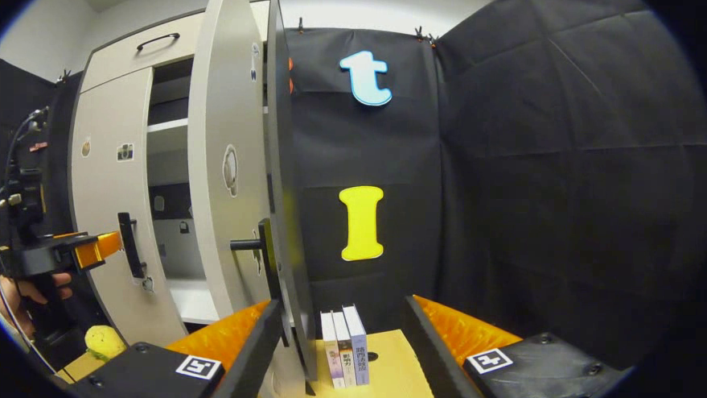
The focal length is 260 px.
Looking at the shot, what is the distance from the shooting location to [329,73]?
2.988 feet

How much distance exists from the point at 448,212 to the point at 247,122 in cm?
92.3

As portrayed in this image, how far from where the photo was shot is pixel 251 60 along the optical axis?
307mm

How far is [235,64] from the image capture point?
0.765ft

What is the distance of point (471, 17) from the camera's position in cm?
69.8

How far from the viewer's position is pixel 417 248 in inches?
42.24

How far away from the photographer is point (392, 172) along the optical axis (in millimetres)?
1014

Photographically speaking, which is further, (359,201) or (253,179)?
(359,201)

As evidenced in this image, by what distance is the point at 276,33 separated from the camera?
15.70 inches

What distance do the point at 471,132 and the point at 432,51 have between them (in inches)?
21.20

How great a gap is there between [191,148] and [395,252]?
97.9cm

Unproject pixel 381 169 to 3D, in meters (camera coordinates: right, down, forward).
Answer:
(0.111, -0.129, 1.001)

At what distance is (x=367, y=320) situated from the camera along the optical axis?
3.412ft

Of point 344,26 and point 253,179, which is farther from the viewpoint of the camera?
point 344,26

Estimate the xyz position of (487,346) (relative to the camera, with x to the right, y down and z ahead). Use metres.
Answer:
(0.058, 0.072, 0.082)

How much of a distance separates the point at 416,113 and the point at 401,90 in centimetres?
12.5
